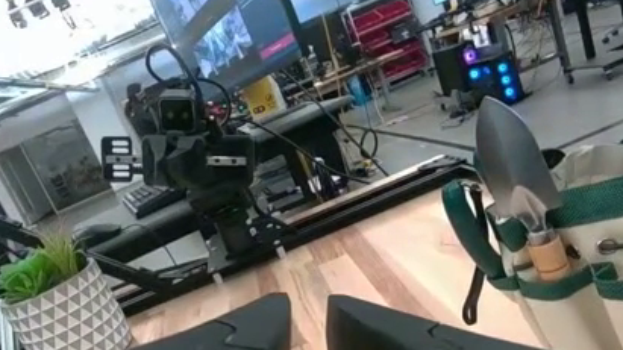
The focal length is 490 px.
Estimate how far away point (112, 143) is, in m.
0.61
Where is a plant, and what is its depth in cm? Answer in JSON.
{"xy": [52, 265], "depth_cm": 64.1}
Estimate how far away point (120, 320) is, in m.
0.68
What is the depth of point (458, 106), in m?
5.32
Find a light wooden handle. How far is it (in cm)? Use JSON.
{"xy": [550, 259], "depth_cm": 26.5}
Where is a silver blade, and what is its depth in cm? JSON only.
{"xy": [510, 153], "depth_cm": 26.3}
